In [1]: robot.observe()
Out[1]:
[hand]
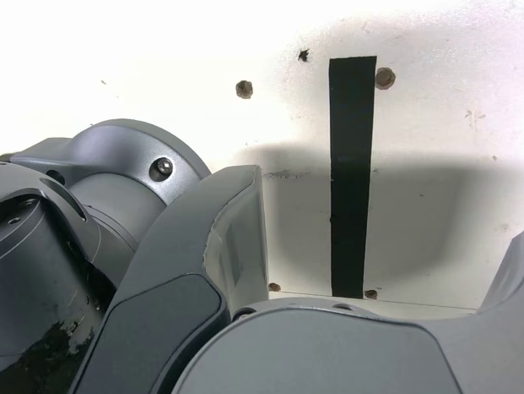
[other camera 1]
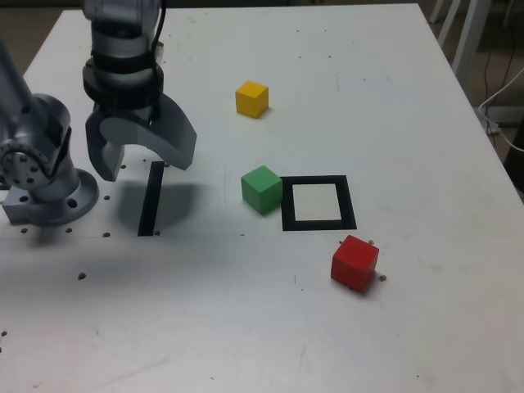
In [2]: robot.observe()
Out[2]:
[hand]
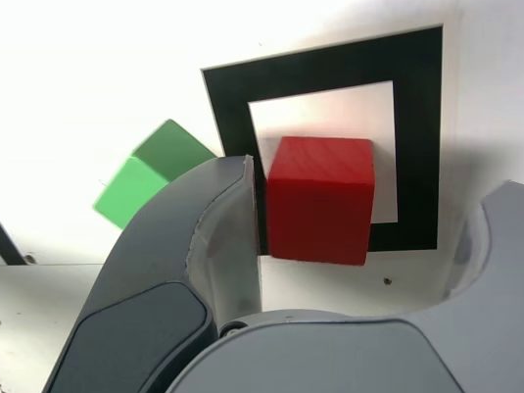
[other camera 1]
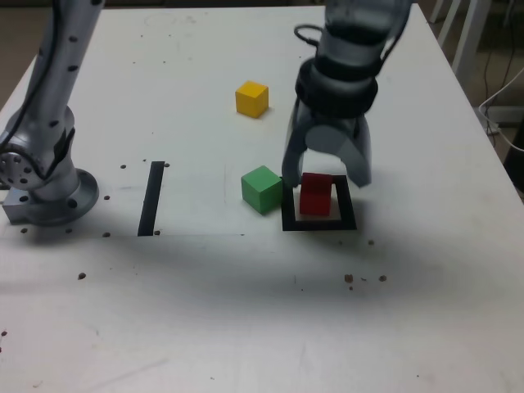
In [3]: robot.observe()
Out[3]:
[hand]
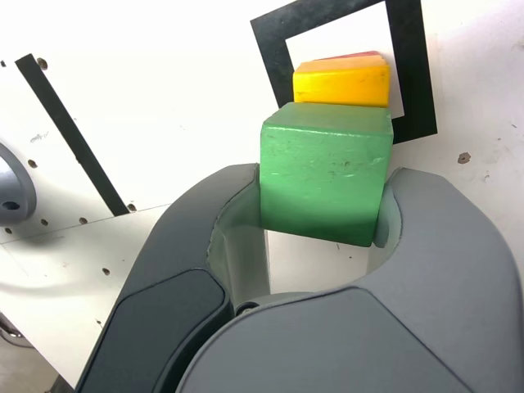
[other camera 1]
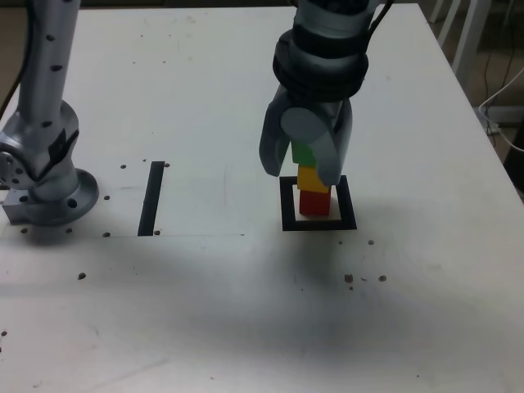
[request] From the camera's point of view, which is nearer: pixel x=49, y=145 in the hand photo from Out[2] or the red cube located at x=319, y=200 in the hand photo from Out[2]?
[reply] The red cube located at x=319, y=200 in the hand photo from Out[2]
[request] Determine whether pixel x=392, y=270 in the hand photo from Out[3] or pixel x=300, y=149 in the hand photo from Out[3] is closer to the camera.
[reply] Pixel x=392, y=270 in the hand photo from Out[3]
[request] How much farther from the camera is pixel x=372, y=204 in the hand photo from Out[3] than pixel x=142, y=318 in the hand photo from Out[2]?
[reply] 0.029 meters
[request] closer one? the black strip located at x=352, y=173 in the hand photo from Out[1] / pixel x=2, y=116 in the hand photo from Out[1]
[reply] The black strip located at x=352, y=173 in the hand photo from Out[1]
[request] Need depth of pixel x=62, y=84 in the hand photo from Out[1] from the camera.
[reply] 0.179 meters
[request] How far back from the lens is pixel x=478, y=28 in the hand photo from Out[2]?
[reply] 0.141 meters
